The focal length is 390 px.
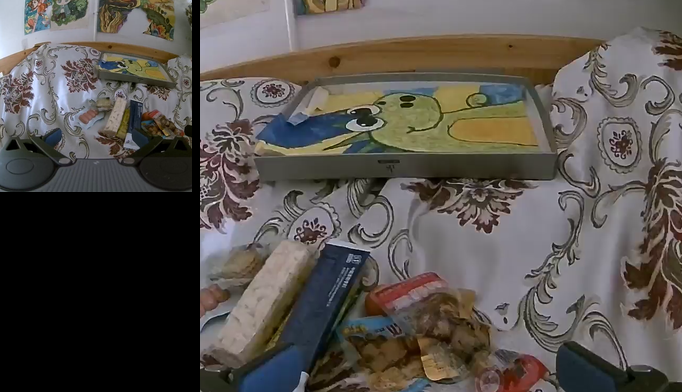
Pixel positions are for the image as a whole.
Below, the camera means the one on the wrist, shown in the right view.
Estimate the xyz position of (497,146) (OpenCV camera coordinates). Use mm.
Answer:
(71, -64, 496)

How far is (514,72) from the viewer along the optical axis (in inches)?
24.18

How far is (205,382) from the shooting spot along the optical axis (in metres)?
0.064

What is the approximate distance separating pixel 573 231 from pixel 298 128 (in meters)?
0.390

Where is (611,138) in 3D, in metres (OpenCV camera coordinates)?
(0.201, -0.073, 0.435)

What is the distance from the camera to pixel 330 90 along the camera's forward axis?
0.632 metres

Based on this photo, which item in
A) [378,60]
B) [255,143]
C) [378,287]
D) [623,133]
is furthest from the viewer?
[378,60]

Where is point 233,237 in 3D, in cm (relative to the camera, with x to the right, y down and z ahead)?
(-24.3, 4.3, 41.8)

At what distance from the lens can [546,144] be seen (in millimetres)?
468

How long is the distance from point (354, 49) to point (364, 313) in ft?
1.481

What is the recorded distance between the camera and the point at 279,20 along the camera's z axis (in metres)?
0.642

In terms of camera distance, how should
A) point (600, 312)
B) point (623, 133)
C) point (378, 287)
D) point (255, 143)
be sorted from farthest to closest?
point (255, 143), point (623, 133), point (378, 287), point (600, 312)

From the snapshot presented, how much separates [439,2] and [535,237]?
0.468 meters

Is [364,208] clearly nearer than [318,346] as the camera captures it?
No

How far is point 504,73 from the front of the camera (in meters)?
0.617

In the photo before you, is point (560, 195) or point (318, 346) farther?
point (560, 195)

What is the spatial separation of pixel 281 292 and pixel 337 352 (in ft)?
0.250

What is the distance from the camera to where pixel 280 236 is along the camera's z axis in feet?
1.295

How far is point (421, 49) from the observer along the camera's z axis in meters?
0.608

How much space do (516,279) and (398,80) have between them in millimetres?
406

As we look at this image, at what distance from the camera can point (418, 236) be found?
390 millimetres

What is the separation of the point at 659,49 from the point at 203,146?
2.028 feet

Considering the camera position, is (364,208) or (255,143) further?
(255,143)
